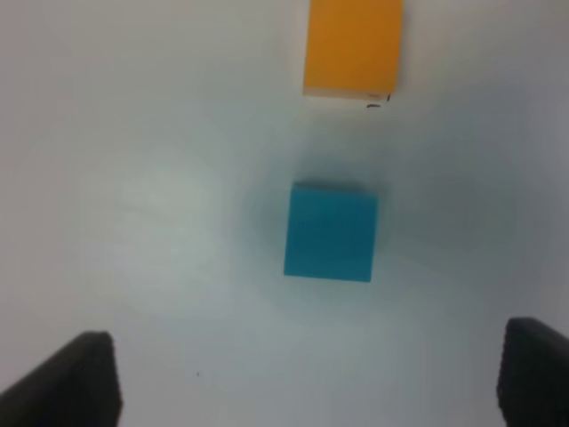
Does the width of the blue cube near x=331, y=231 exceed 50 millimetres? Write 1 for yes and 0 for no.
0
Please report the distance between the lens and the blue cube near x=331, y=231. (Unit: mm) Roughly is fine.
240
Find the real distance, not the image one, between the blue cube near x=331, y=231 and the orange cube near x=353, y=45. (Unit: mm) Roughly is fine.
80
